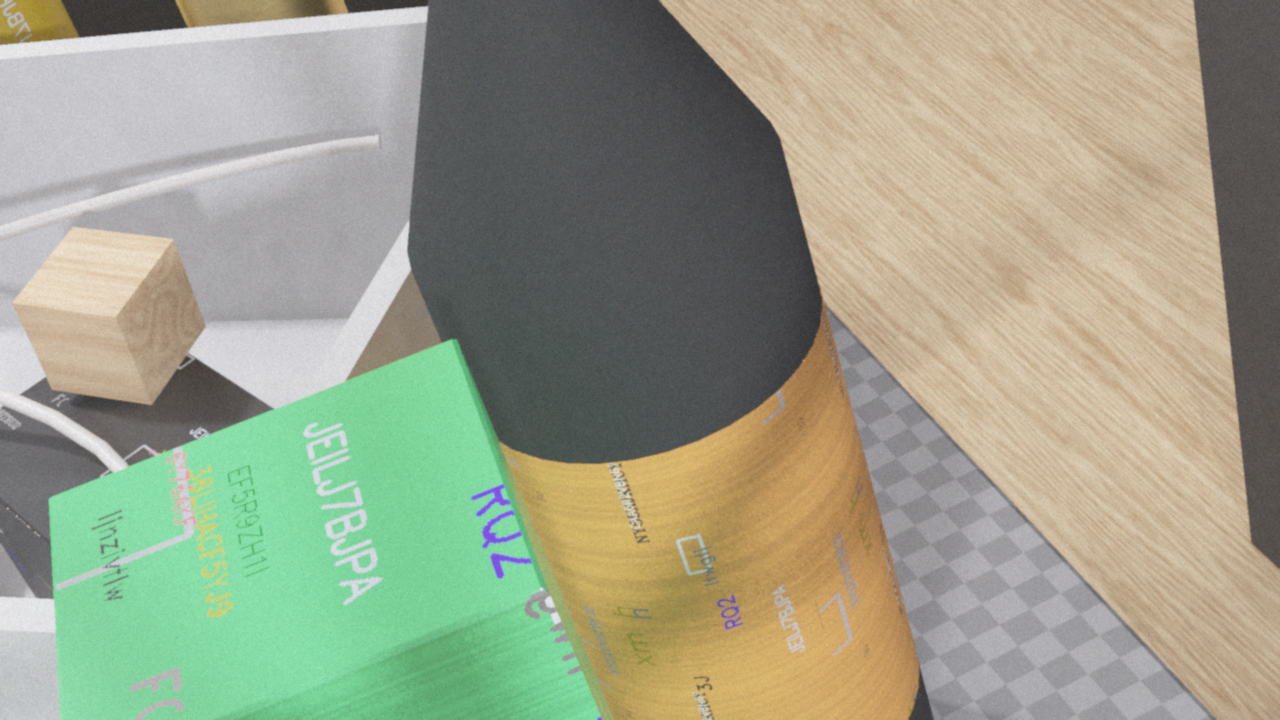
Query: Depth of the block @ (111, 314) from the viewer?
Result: 21.5 in
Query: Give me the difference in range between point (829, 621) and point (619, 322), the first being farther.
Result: 2.4 in
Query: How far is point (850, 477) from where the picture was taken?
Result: 16.2 in
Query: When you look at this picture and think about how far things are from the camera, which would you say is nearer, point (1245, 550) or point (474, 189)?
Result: Point (474, 189)
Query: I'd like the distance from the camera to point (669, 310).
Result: 14.1 in
